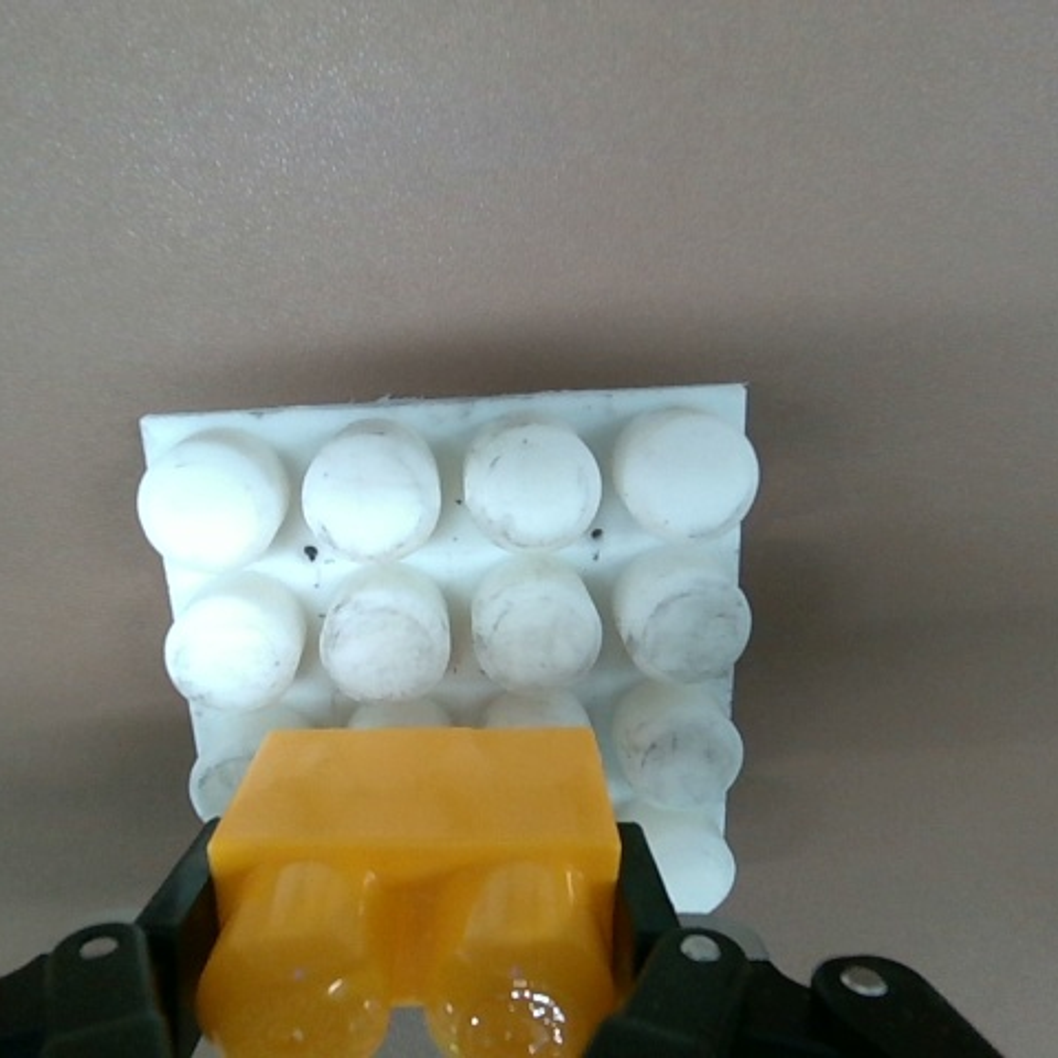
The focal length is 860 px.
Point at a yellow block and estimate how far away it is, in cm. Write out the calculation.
Pixel: (430, 869)
Opposite edges: (217, 893), (611, 893)
Span in the image = 611 − 217 = 394 px
Actual span ≈ 5.9 cm
Distance = focal length × actual span / span in the image = 860 × 5.9 / 394 = 12.9 cm
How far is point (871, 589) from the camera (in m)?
0.205
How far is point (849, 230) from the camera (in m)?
0.179
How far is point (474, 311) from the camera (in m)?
0.180
